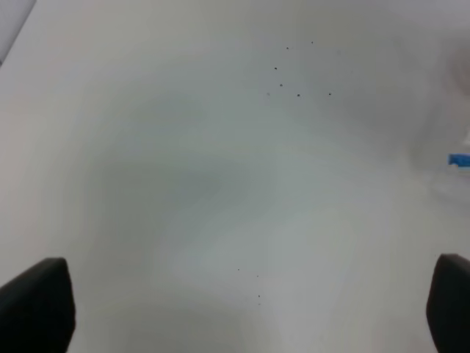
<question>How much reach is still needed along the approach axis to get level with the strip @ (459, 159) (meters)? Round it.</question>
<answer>0.32m</answer>
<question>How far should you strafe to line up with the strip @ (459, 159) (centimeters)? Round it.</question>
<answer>right by 22cm</answer>
